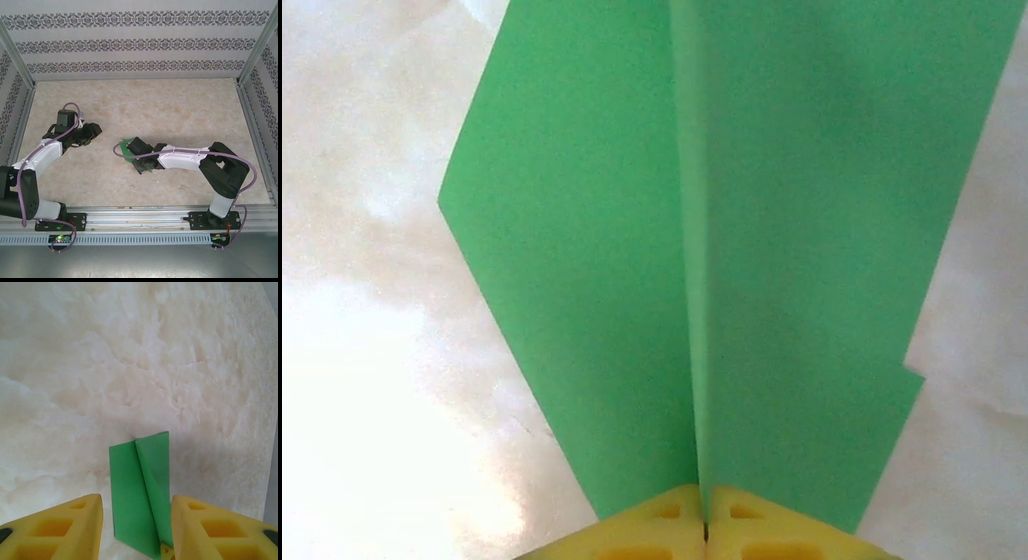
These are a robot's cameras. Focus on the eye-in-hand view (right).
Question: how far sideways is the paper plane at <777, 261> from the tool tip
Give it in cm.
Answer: 1.5 right

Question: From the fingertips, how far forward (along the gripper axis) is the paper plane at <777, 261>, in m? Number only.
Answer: 0.029

